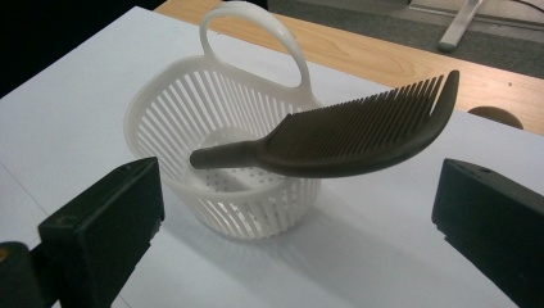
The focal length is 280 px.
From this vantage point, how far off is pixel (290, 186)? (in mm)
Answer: 154 millimetres.
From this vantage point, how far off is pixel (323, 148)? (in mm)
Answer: 130 millimetres.
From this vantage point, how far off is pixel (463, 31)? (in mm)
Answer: 1169 millimetres.
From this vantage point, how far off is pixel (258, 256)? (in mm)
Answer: 216 millimetres.
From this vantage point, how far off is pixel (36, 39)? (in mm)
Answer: 945 millimetres.
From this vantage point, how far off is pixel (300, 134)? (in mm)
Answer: 155 millimetres.
